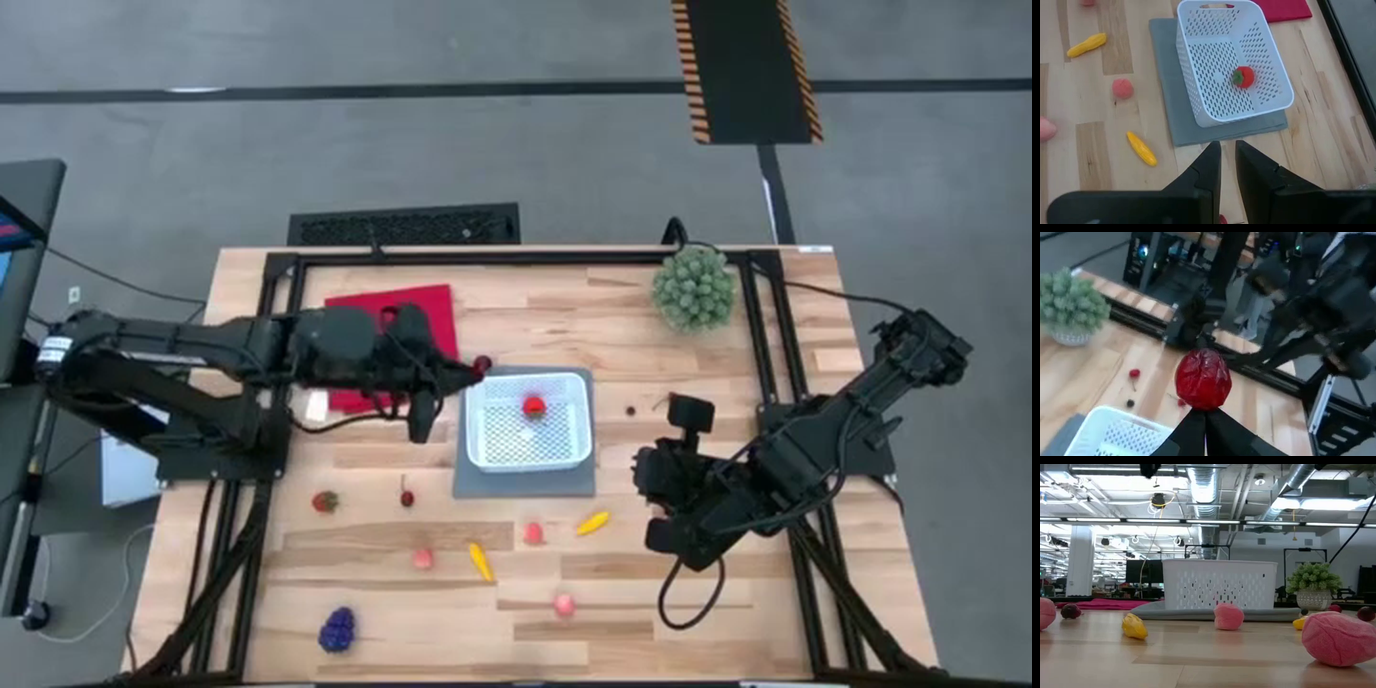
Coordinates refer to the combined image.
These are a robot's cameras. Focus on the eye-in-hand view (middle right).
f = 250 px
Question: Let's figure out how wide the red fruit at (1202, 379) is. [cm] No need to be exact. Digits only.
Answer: 2

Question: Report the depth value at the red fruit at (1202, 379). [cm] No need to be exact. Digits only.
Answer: 9

